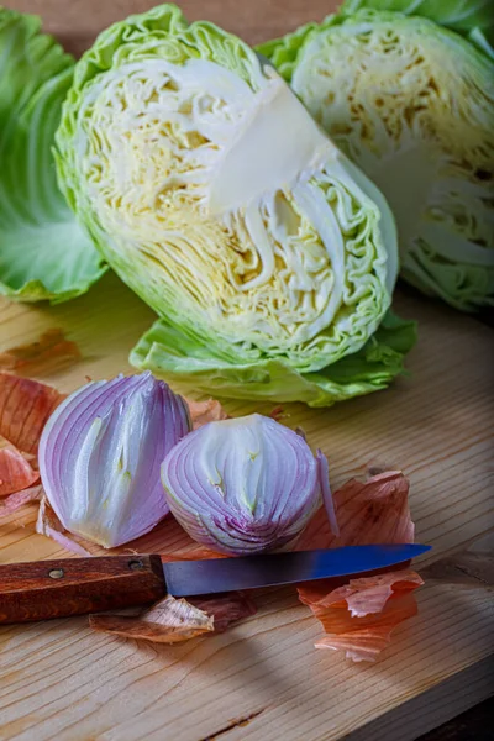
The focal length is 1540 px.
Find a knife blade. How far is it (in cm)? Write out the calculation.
Pixel: (282, 568)
Opposite edges: (168, 581), (427, 548)
Apparent size = sqrt((427 - 168)**2 + (581 - 548)**2) = 261 px
Physical size ~ 9.9 cm
Depth = focal length * physical size / apparent size = 1540 * 9.9 / 261 = 58.4 cm
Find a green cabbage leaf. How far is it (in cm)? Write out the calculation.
Pixel: (274, 371)
Opposite edges: (131, 361), (403, 368)
Apparent size = sqrt((403 - 131)**2 + (368 - 361)**2) = 272 px
Physical size ~ 12.4 cm
Depth = focal length * physical size / apparent size = 1540 * 12.4 / 272 = 70.2 cm
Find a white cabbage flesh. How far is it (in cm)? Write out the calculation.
Pixel: (232, 209)
Opposite edges: (89, 83), (373, 330)
Apparent size = sqrt((373 - 89)**2 + (330 - 83)**2) = 376 px
Physical size ~ 17.2 cm
Depth = focal length * physical size / apparent size = 1540 * 17.2 / 376 = 70.4 cm
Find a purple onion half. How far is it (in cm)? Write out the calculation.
Pixel: (243, 484)
Opposite edges: (162, 479), (329, 489)
Apparent size = sqrt((329 - 162)**2 + (489 - 479)**2) = 167 px
Physical size ~ 6.5 cm
Depth = focal length * physical size / apparent size = 1540 * 6.5 / 167 = 59.9 cm
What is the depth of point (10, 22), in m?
0.82
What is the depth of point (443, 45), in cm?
75.7
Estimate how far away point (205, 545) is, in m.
0.60
